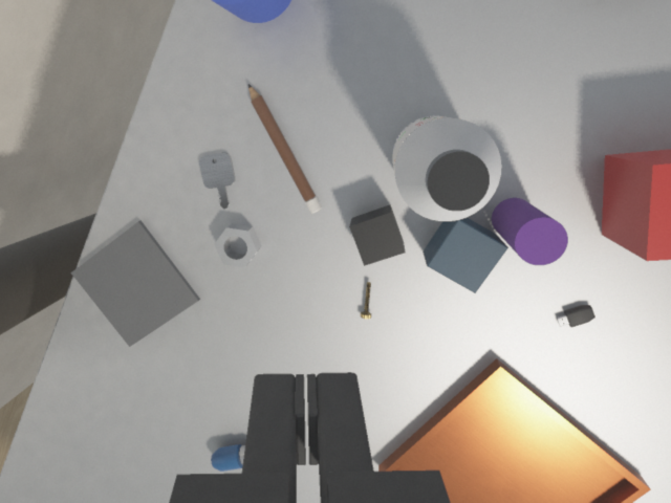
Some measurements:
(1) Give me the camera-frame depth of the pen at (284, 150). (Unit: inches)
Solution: 15.7 inches.
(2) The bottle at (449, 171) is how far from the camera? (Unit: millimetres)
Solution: 259 millimetres.
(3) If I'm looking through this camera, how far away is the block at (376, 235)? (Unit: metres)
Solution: 0.387 metres.
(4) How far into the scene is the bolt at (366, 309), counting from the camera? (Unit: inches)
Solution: 17.0 inches.
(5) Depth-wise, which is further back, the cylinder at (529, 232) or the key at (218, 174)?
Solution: The key.
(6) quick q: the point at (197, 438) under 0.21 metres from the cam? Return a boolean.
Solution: False
